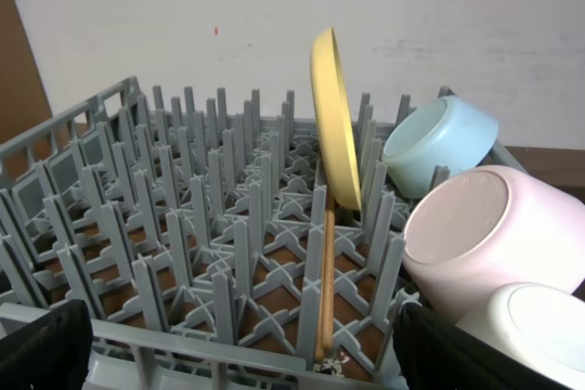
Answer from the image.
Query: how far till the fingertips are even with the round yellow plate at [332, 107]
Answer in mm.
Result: 211 mm
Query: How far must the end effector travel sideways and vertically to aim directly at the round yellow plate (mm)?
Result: right 70 mm / up 12 mm
